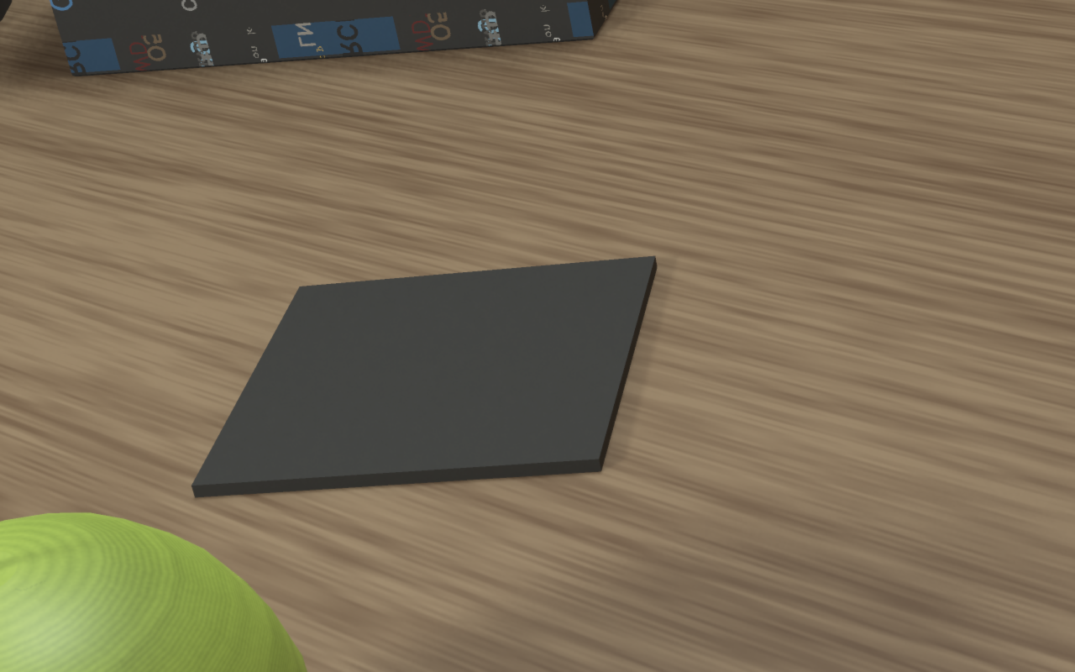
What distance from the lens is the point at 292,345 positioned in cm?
52.3

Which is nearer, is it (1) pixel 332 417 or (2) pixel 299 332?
(1) pixel 332 417

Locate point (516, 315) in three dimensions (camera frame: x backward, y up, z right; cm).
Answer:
(-51.6, 0.5, -0.5)

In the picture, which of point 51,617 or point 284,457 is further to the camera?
point 284,457

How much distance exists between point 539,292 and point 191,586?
208 millimetres

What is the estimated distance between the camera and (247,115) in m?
0.660

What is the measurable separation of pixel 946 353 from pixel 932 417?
0.081ft

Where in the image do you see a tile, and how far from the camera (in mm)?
[437,380], 496 mm

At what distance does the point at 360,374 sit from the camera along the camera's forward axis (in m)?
0.505

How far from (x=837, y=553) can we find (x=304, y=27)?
319 millimetres

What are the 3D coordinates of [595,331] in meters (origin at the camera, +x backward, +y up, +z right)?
(-0.502, 0.001, 0.013)

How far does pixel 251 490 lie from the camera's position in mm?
474

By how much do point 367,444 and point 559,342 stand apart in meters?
0.050

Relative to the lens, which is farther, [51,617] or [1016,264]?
[1016,264]

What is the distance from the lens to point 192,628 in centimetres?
31.9

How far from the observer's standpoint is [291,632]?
1.405 ft

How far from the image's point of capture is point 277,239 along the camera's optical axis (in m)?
0.582

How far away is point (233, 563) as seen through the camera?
0.453 m
